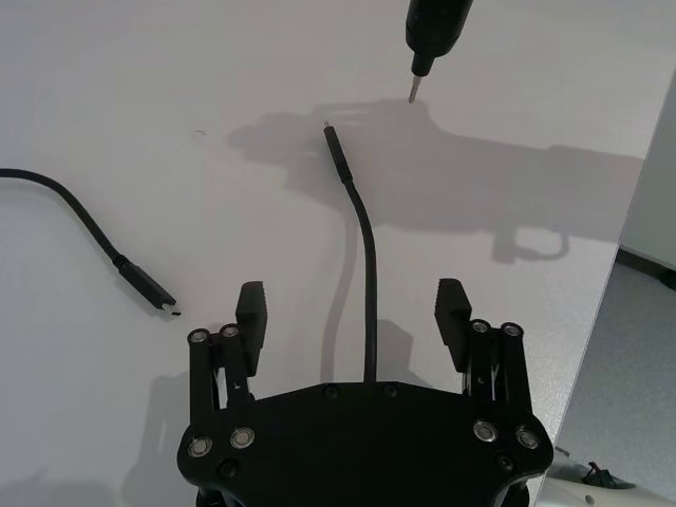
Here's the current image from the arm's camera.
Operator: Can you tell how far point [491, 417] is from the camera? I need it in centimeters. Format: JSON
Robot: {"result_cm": 10.3}
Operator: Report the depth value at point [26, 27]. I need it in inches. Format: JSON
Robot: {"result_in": 14.2}
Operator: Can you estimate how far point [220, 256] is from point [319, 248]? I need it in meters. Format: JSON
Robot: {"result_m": 0.050}
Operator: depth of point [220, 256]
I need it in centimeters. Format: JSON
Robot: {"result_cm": 20.8}
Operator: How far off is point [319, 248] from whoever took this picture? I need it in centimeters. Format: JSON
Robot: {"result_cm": 21.0}
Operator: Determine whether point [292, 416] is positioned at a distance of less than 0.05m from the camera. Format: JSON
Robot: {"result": false}
